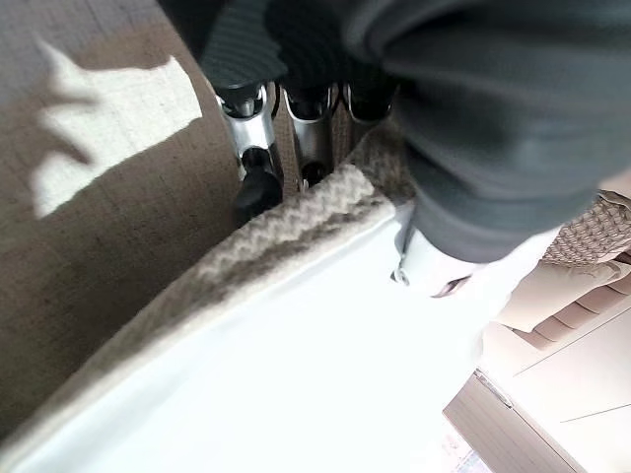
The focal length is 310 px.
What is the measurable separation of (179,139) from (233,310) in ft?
0.367

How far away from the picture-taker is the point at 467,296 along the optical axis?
0.122m

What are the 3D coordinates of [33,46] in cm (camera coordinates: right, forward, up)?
(-10.0, 10.5, 7.2)

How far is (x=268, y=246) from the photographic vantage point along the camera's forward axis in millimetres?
80

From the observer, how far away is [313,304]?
0.089 m

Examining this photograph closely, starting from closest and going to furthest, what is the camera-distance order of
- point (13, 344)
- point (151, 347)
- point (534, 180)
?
point (534, 180) → point (151, 347) → point (13, 344)

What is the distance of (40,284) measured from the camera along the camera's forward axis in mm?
143

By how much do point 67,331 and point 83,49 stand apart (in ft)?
0.435

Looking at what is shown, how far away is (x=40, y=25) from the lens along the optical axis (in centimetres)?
10.3

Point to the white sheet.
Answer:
(297,374)

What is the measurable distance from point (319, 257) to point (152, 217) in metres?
0.120

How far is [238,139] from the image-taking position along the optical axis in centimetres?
11.4

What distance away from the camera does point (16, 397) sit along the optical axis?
157 millimetres

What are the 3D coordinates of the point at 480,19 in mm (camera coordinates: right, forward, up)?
(21, 41, 31)

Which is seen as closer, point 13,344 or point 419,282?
point 419,282

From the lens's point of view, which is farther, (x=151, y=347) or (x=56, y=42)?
(x=56, y=42)

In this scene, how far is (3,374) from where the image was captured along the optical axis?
0.149 meters

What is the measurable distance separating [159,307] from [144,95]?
4.13 inches
